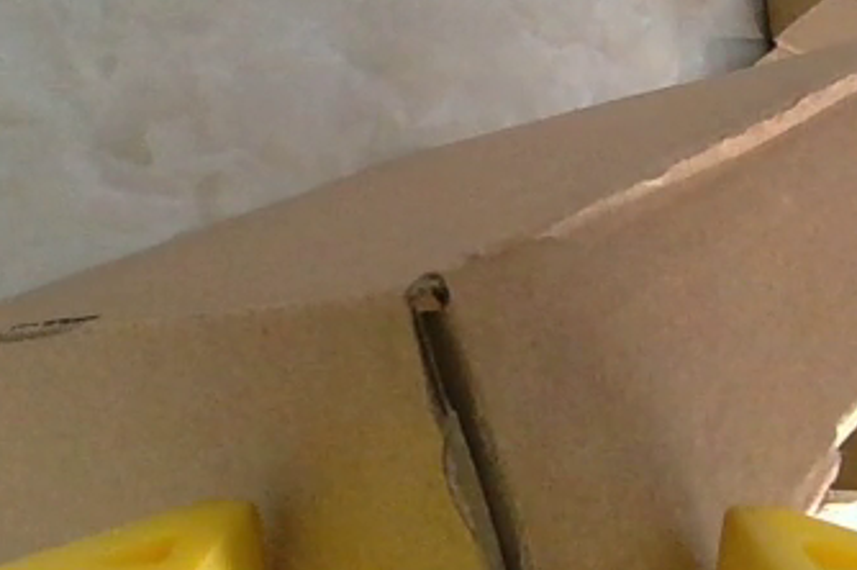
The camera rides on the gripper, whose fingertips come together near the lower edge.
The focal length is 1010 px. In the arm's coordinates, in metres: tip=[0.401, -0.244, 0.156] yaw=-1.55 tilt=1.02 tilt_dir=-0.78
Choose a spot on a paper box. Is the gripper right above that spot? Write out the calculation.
Paper box: at (706, 255)
Spot straight below the gripper: (491, 554)
Offset right in the picture: about 0.017 m
Offset up in the picture: about 0.029 m
Picture right, in the arm's axes = (cos(yaw), sin(yaw)) = (cos(-1.55), sin(-1.55)) = (0.021, -1.000)
Picture up, in the arm's axes = (-sin(yaw), cos(yaw)) = (1.000, 0.021)
Move = offset right * picture right + offset up * picture up = 0.017 * (0.021, -1.000) + 0.029 * (1.000, 0.021) = (0.029, -0.016) m
Target = tip + move = (0.401, -0.244) + (0.029, -0.016) = (0.430, -0.260) m
Length of the move = sqrt(0.029^2 + (-0.016)^2) = 0.033 m
Lined up (within 0.02 m)? 0.033 >= 0.02, so no
